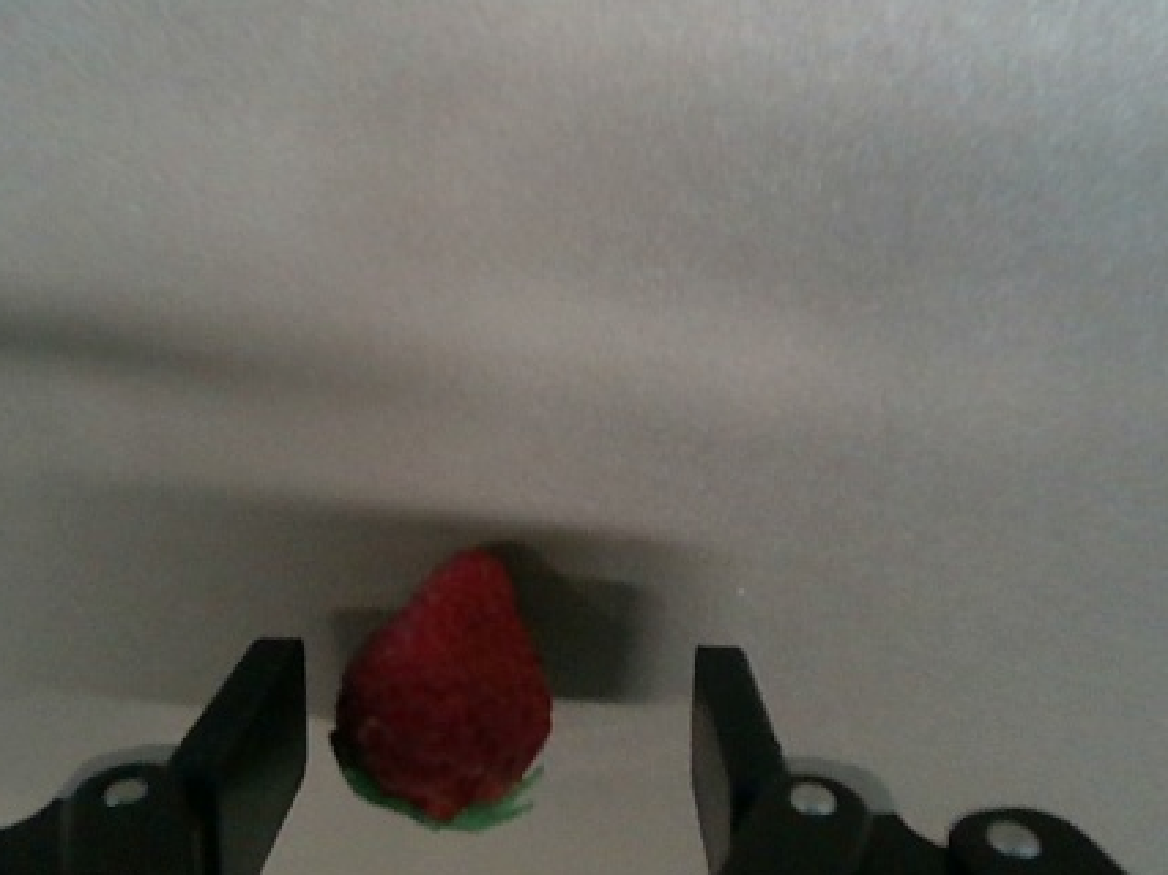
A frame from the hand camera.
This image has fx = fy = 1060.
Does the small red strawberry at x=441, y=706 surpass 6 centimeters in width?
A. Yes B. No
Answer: B
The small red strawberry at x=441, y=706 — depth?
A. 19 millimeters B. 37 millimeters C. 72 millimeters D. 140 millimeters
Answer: D
